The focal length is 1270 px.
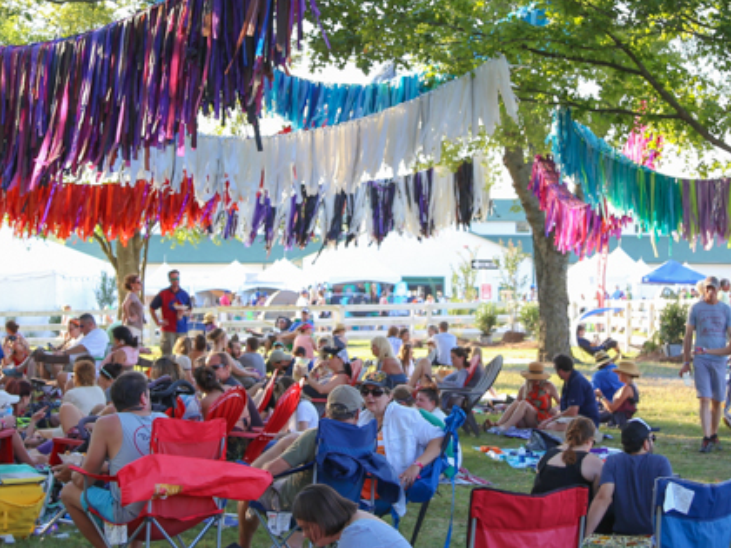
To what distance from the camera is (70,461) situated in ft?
21.7

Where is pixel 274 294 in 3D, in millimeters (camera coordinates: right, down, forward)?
(-3140, 693, 43619)

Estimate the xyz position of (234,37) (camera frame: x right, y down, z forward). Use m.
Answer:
(-0.85, -1.54, 8.13)

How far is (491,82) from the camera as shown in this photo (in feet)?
31.0

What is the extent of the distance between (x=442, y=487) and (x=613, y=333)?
63.0 ft

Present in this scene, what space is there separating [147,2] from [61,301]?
565 inches

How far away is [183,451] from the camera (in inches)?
255

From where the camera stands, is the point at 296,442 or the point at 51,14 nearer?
the point at 296,442

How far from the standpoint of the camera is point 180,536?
7190mm

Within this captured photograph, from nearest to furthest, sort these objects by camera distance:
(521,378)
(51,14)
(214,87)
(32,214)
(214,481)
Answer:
1. (214,481)
2. (214,87)
3. (32,214)
4. (521,378)
5. (51,14)

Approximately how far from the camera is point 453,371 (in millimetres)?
14142

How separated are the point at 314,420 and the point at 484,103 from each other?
280 cm

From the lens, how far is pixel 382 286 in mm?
45878

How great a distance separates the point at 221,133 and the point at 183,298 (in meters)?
6.16

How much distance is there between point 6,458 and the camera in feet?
27.9

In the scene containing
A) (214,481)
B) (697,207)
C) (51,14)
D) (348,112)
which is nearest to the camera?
(214,481)

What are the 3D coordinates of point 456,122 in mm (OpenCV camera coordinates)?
(699, -1162, 9672)

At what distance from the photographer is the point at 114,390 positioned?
6.55m

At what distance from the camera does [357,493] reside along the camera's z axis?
21.4ft

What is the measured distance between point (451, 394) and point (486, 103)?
378 centimetres

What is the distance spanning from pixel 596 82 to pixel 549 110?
76 centimetres
